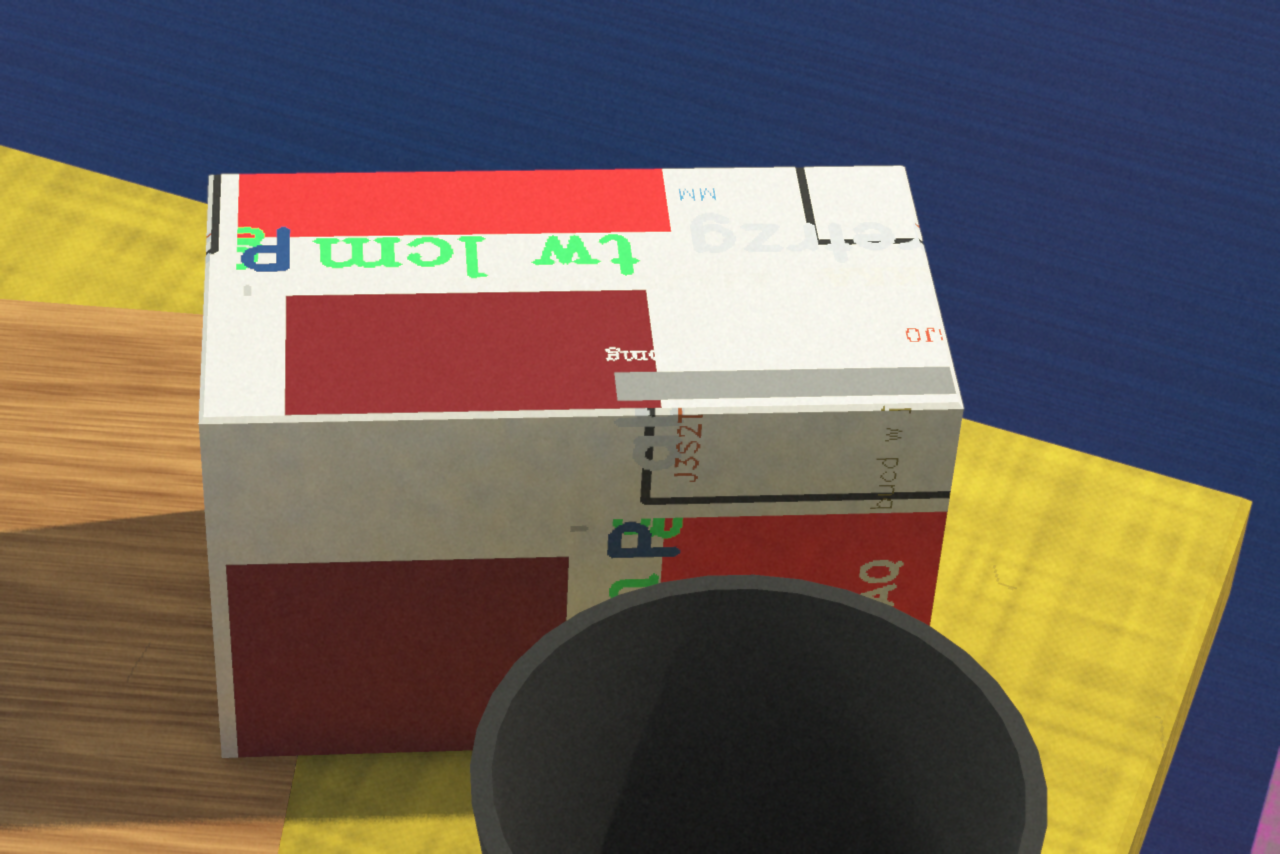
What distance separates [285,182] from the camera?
522 mm

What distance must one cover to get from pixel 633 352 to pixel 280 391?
58 mm

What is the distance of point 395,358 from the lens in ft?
1.60

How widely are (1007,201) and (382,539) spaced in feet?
1.58

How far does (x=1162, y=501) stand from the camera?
589 millimetres

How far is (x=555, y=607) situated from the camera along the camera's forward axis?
508 millimetres

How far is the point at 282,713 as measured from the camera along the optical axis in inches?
20.47

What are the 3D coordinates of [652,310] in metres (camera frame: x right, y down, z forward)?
(0.002, -0.019, 0.500)

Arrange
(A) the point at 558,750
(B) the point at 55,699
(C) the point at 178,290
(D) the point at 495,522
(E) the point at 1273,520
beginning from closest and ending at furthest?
(A) the point at 558,750, (D) the point at 495,522, (B) the point at 55,699, (C) the point at 178,290, (E) the point at 1273,520

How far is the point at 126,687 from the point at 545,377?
108 millimetres

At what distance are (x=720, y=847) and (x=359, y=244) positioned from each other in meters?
0.12

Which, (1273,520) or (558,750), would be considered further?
(1273,520)

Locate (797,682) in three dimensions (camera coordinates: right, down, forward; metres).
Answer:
(0.024, 0.038, 0.453)

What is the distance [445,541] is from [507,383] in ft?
0.10

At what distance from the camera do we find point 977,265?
96.1 cm

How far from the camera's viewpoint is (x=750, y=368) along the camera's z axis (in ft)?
1.61

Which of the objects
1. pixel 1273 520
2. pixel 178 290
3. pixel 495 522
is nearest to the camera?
pixel 495 522

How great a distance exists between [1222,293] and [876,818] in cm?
50.6

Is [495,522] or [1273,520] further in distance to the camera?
[1273,520]

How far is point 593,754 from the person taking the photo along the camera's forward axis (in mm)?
450

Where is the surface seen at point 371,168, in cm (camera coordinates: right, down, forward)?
(-9.2, -8.9, 103.1)

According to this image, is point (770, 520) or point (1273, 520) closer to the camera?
point (770, 520)

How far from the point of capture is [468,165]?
3.327 feet
